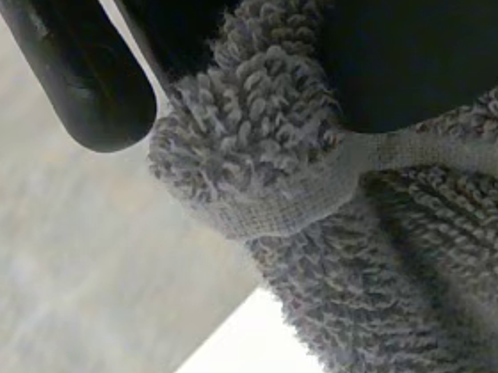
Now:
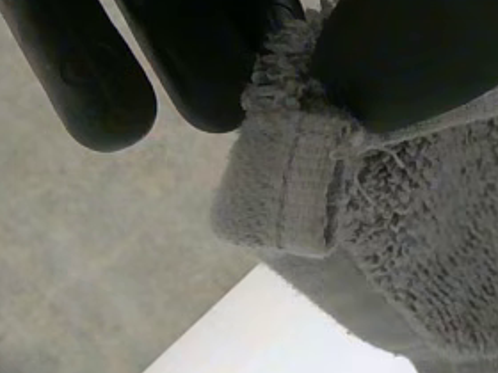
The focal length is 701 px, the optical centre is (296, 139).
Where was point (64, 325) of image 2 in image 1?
[39, 366]
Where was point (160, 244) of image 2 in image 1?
[144, 267]
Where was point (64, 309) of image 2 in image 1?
[37, 348]
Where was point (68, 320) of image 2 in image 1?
[42, 360]
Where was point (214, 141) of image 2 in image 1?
hidden
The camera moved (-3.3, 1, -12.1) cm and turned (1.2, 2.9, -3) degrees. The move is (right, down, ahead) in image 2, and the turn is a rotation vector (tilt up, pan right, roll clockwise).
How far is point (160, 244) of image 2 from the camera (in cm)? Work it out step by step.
In image 1: (144, 267)
Lens distortion: small
Without the rotation = (144, 267) rotated by (-1.2, -2.9, 3) degrees = (99, 275)
Disparity in x = 99 − 160 = -61 px
Pixels from centre = 99 − 296 = -197 px
Depth = (focal length × move right − pixels from centre × move ahead) / disparity = (701 × (-3.3) − (-197) × (-12.1)) / (-61) = (-2313.3 − 2383.7) / (-61) = -4697 / (-61) = 77.0 cm
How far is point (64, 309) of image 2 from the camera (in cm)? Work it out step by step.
In image 1: (37, 348)
Lens distortion: small
Without the rotation = (37, 348) rotated by (-1.2, -2.9, 3) degrees = (-17, 353)
Disparity in x = -17 − 64 = -81 px
Pixels from centre = -17 − 296 = -313 px
Depth = (focal length × move right − pixels from centre × move ahead) / disparity = (701 × (-3.3) − (-313) × (-12.1)) / (-81) = (-2313.3 − 3787.3) / (-81) = -6100.6 / (-81) = 75.3 cm
